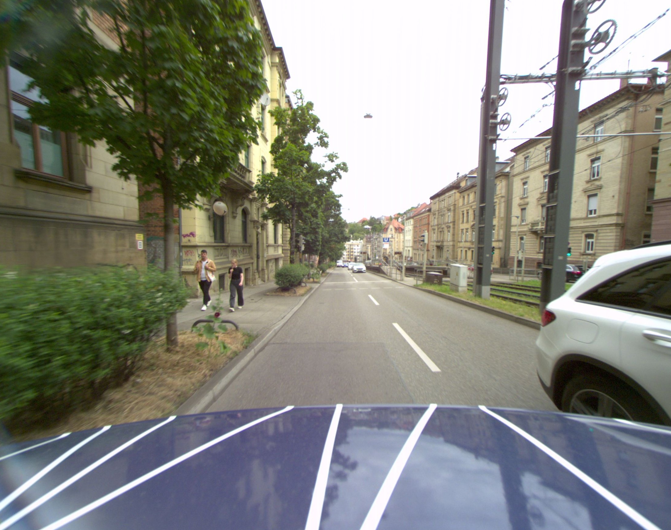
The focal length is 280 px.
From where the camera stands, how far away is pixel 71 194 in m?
5.44

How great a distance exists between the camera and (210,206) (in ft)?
14.6

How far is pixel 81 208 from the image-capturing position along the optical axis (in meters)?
5.70

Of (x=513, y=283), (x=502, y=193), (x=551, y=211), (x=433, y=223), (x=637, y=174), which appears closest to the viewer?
(x=513, y=283)

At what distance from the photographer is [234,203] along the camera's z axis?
43.8 ft

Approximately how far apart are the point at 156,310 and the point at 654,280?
12.9 ft

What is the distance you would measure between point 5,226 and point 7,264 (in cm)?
59

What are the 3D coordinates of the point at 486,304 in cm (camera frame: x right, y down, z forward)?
(188, 50, 341)

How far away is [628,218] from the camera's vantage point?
23103mm

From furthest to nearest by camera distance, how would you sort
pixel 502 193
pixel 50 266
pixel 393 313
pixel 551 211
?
pixel 502 193
pixel 393 313
pixel 551 211
pixel 50 266

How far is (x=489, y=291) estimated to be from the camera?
11.6 feet

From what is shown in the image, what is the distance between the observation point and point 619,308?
187 cm

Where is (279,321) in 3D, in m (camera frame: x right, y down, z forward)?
(-1.55, 1.59, 7.83)

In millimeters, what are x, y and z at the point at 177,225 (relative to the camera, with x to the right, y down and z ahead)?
(-5694, -1428, 10134)

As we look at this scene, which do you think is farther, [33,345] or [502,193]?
[502,193]

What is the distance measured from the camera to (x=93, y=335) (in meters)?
2.06

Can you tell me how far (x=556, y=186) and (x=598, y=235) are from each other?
2628 centimetres

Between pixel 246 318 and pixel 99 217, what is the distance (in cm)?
416

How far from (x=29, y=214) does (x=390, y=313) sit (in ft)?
28.0

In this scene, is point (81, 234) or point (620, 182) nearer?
point (81, 234)

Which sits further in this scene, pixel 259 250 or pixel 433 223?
pixel 433 223

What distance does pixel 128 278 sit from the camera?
6.81 meters

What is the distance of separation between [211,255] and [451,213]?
5677 centimetres
